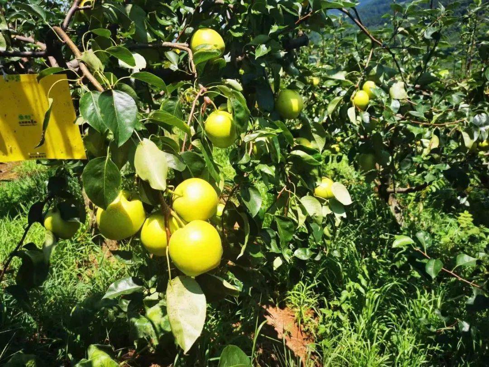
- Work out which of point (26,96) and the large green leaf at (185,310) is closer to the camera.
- Should be the large green leaf at (185,310).
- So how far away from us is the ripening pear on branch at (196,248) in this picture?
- Roughly 82.4 centimetres.
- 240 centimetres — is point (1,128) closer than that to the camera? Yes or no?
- Yes
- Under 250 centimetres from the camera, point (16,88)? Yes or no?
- Yes
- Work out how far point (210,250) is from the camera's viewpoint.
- I'd say 84.1 centimetres.
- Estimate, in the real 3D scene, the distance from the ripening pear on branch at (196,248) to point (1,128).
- About 50.6 centimetres apart.
